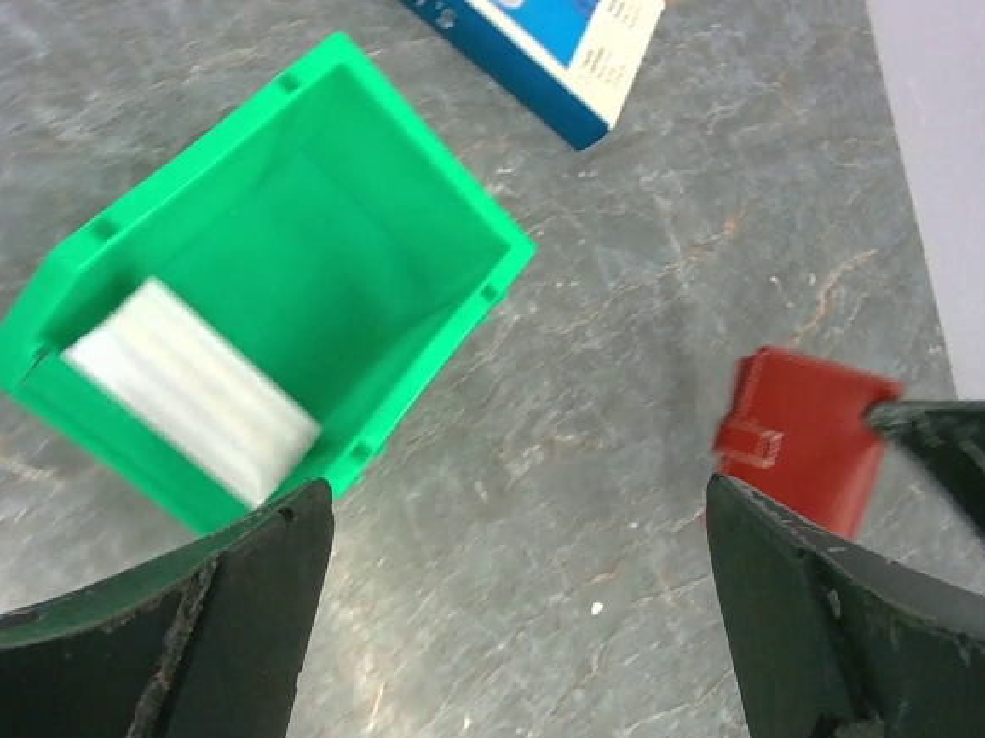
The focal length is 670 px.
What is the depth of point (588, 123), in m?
0.401
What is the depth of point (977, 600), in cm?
8.3
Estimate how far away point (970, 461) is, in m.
0.295
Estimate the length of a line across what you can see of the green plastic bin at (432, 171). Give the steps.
Actual size ≈ 12.2 cm
Opposite edges: (144, 182), (382, 449)
Apparent size = sqrt((382 - 144)^2 + (449 - 182)^2) = 358 px
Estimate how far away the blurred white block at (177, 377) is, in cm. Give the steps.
Actual size ≈ 8.3 cm
Opposite edges: (108, 317), (288, 474)
Apparent size = sqrt((288 - 108)^2 + (474 - 317)^2) = 239 px
Distance from the camera = focal length * actual size / apparent size = 670 * 8.3 / 239 = 23.3 cm
